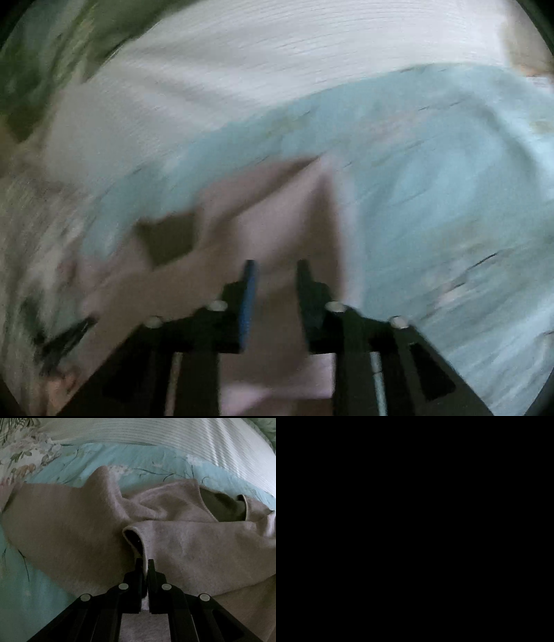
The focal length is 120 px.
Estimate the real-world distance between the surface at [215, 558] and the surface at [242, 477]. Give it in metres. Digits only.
0.449
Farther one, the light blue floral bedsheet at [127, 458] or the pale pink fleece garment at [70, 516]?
light blue floral bedsheet
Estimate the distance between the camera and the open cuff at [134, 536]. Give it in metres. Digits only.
0.130
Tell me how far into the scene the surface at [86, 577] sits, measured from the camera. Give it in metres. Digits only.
0.135
